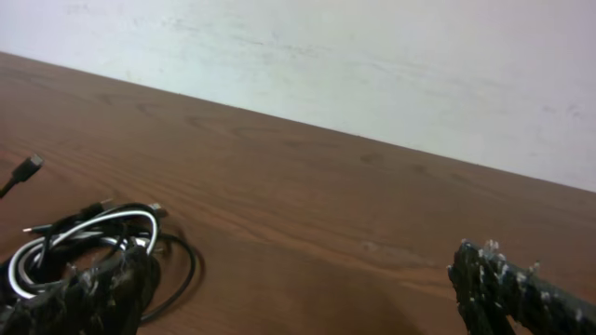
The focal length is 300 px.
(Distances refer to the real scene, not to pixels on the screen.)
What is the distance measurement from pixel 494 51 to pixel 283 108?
384mm

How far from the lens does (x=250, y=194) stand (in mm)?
402

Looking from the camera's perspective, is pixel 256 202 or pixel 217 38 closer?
pixel 256 202

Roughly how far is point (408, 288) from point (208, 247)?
0.21 meters

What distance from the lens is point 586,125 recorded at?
510 mm

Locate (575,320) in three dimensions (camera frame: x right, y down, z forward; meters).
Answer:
(0.051, 0.028, 0.055)

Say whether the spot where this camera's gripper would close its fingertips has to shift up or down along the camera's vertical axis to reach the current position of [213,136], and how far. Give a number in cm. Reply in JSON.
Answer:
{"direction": "up", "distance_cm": 8.7}

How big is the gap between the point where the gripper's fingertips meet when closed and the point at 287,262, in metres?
0.23

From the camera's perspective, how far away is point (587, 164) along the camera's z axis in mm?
537

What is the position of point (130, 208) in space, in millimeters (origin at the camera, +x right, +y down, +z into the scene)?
(-157, 41, 288)

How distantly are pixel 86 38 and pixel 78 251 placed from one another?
591 millimetres

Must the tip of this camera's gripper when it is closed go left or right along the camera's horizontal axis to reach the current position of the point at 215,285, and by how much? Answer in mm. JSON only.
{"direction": "left", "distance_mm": 74}

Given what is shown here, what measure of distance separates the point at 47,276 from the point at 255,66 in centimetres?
47.0

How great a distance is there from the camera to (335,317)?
269 millimetres

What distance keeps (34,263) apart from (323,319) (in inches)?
9.61

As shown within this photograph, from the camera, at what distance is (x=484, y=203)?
468mm

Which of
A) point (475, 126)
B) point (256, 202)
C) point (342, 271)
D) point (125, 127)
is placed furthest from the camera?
point (475, 126)

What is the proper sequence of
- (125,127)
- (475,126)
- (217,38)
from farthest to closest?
(217,38), (475,126), (125,127)

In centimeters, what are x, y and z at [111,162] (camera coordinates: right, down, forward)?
(-25.7, -0.5, 41.9)

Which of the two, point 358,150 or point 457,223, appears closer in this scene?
point 457,223

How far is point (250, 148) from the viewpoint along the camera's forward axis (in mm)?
508

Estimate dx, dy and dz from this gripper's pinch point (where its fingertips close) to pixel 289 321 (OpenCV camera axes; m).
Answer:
(-0.005, 0.099, 0.165)

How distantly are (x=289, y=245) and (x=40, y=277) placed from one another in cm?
22.1

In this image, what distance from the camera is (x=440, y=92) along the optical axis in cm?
54.1

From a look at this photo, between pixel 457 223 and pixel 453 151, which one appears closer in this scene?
pixel 457 223

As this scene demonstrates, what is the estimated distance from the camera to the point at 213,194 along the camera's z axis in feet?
1.28

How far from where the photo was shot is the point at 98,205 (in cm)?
29.8
